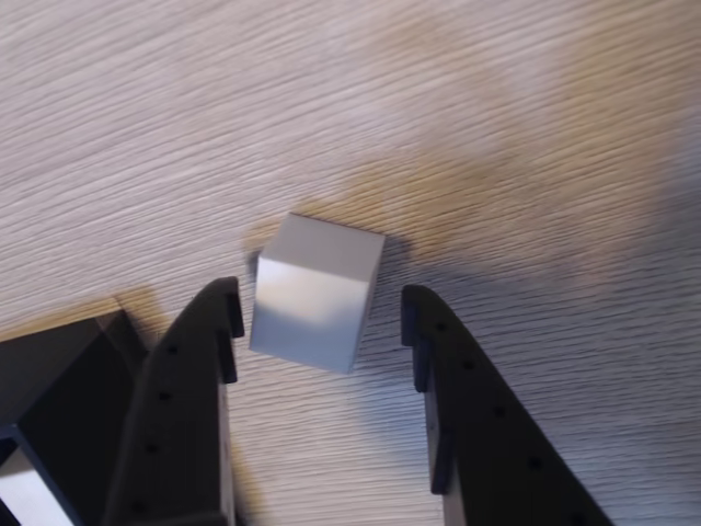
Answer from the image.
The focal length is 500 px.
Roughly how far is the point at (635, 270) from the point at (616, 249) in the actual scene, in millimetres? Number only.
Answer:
9
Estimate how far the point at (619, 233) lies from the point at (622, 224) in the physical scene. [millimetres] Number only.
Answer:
3
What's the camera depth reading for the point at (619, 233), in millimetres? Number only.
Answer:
115
